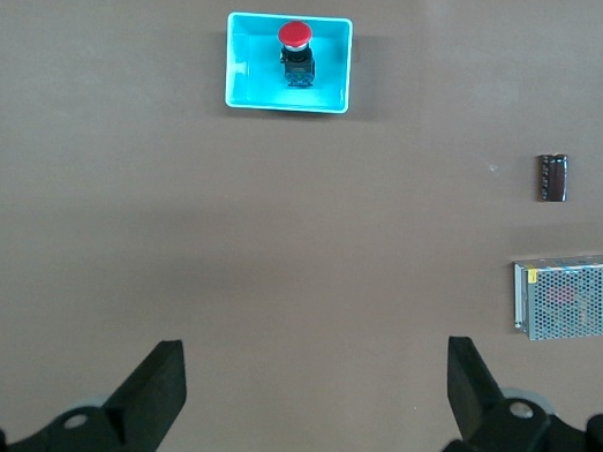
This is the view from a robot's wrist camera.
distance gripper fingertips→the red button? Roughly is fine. 16 inches
